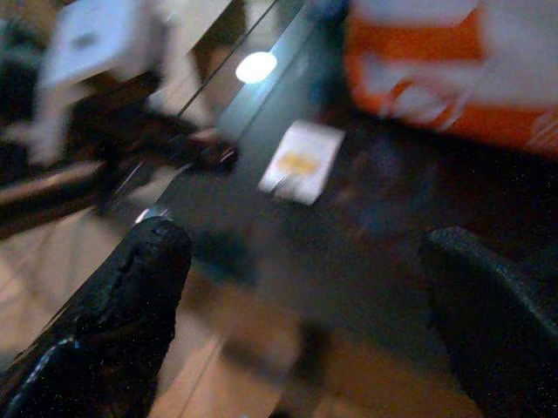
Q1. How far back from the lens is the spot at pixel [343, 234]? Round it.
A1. roughly 0.29 meters

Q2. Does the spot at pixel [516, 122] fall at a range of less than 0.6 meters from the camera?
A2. yes

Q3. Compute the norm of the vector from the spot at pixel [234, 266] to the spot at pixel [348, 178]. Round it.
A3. roughly 0.13 meters

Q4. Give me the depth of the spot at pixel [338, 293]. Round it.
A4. roughly 0.26 meters

